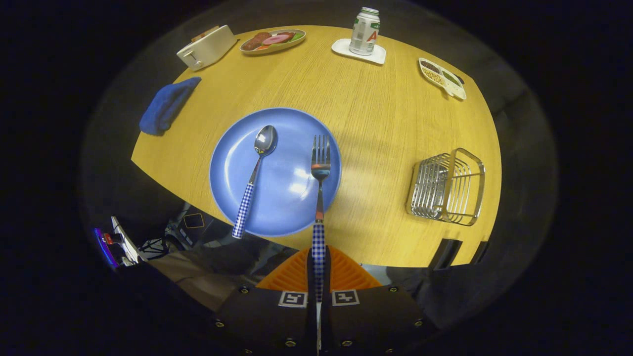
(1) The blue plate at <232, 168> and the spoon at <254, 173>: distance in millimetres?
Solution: ~48 millimetres.
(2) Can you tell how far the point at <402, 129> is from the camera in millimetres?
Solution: ~254 millimetres.
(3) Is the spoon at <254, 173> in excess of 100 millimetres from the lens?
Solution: Yes.
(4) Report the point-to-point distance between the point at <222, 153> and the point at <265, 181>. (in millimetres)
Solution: ~94 millimetres.
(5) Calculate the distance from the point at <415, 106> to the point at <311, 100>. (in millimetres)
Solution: ~216 millimetres.
